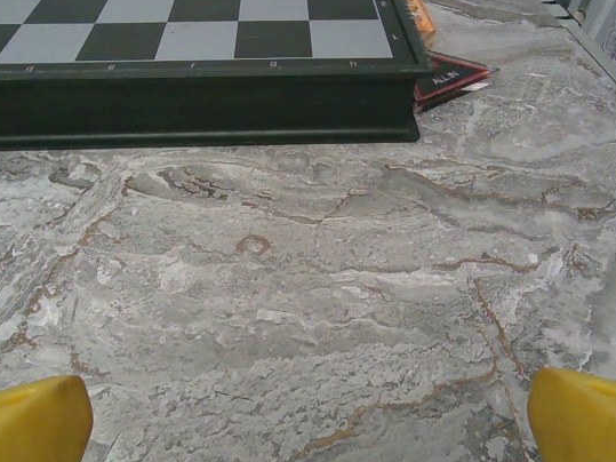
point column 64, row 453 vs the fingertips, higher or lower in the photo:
lower
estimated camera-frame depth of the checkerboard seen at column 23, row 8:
25.7 cm
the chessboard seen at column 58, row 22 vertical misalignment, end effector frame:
6.9 cm up
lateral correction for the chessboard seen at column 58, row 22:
13.8 cm to the left
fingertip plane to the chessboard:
20.4 cm
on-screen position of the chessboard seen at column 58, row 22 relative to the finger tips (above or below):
above
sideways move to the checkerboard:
16.4 cm to the left
